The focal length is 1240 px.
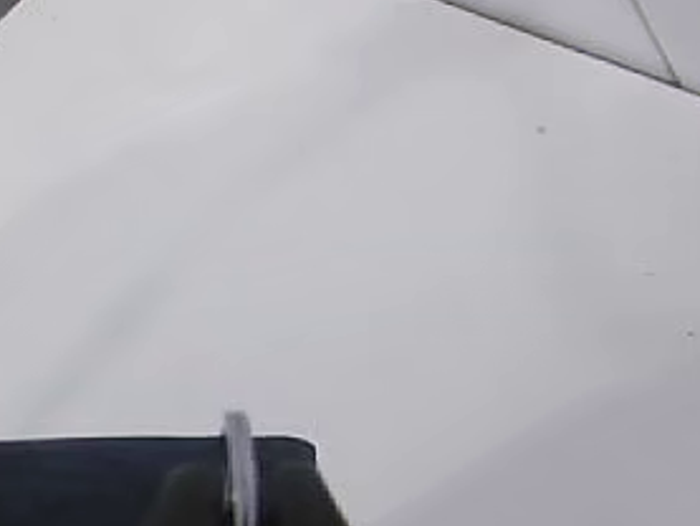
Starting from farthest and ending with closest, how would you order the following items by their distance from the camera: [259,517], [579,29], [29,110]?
[29,110], [579,29], [259,517]

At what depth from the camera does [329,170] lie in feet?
1.58

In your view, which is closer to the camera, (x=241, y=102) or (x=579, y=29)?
(x=579, y=29)

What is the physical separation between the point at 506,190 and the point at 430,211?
29 millimetres

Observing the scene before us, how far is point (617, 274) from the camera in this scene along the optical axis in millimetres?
373

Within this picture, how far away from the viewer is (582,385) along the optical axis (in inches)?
13.93

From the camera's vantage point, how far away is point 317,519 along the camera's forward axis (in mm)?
103

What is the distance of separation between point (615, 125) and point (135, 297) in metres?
0.20

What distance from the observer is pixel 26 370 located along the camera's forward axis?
19.93 inches

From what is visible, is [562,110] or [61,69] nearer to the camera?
[562,110]

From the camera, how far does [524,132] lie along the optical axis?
0.43m

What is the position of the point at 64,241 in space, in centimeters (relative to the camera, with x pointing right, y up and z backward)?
(-13.0, 1.0, -55.5)

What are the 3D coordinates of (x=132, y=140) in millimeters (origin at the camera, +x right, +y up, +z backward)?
(-102, 58, -579)

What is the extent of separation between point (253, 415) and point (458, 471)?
87mm

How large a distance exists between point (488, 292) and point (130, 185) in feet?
0.71

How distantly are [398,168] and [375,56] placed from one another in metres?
0.07

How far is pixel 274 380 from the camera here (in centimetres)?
42.2

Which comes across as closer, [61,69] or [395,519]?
[395,519]

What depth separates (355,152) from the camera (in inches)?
18.83

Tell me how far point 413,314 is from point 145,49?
286 millimetres

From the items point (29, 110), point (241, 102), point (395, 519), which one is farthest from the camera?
point (29, 110)

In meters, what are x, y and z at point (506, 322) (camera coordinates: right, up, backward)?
(0.048, -0.018, -0.384)

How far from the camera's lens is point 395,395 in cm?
38.9
